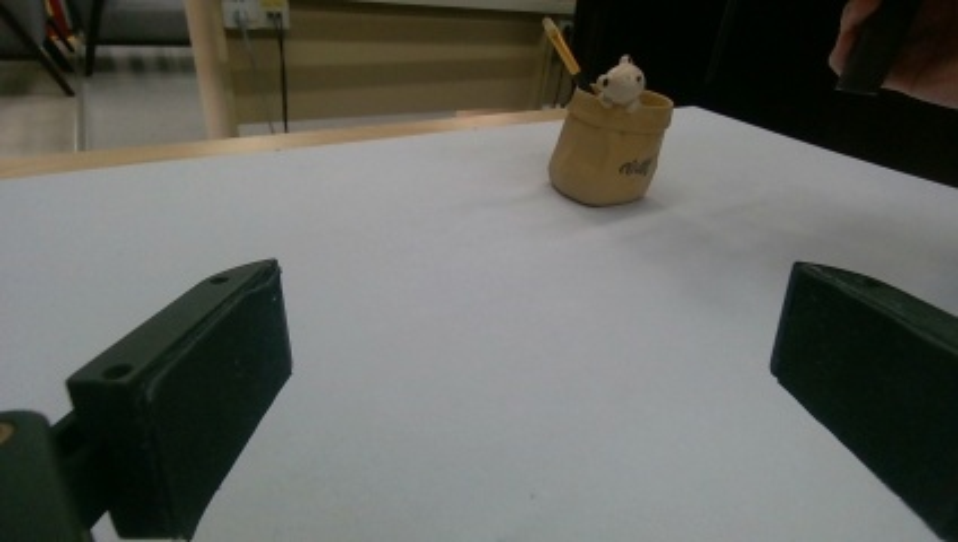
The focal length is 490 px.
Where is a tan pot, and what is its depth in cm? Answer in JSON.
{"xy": [604, 163], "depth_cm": 35.7}
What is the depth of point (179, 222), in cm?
28.9
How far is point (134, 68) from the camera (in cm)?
309.7
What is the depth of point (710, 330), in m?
0.260
